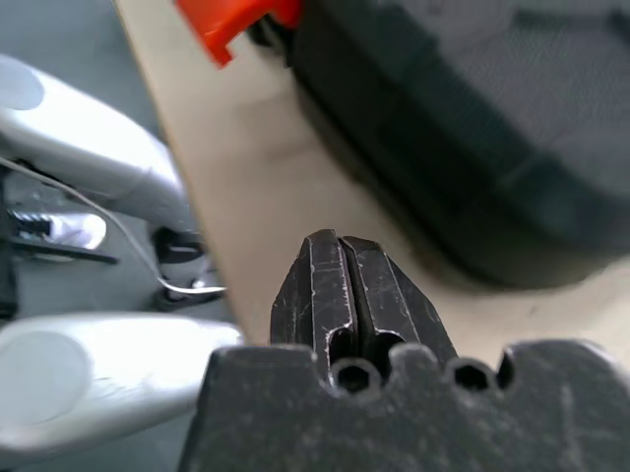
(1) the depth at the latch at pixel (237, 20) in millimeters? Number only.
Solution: 109
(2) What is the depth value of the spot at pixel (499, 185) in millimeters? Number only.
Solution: 100
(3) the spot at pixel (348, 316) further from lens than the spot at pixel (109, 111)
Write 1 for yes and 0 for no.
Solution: 0
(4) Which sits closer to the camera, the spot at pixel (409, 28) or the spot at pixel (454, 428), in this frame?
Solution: spot at pixel (454, 428)
